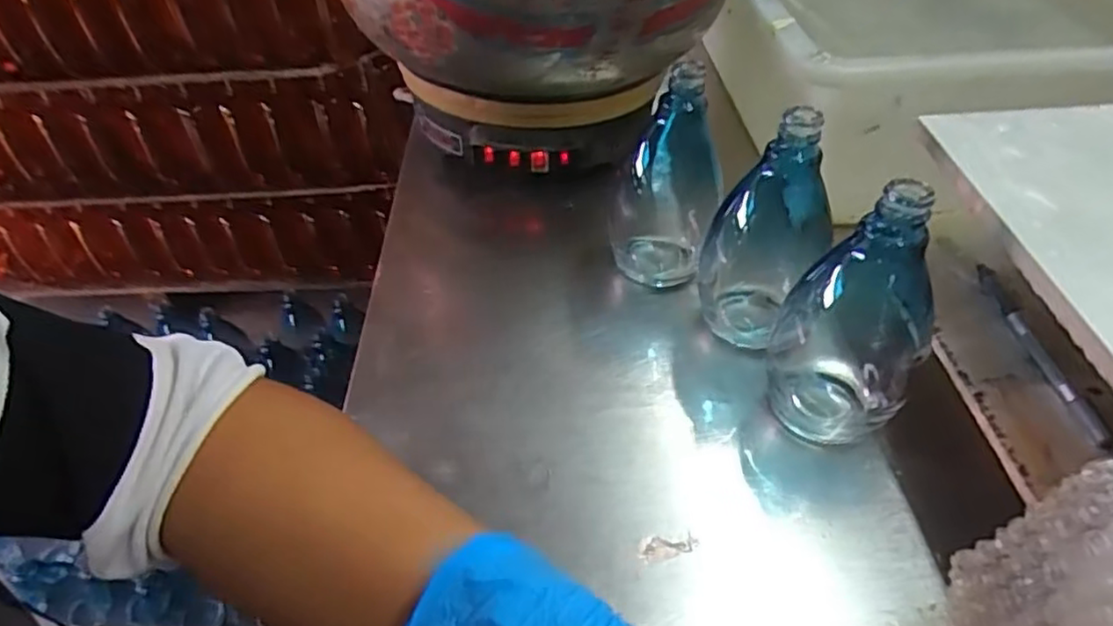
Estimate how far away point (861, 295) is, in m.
0.318
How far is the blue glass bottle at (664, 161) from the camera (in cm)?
44.5
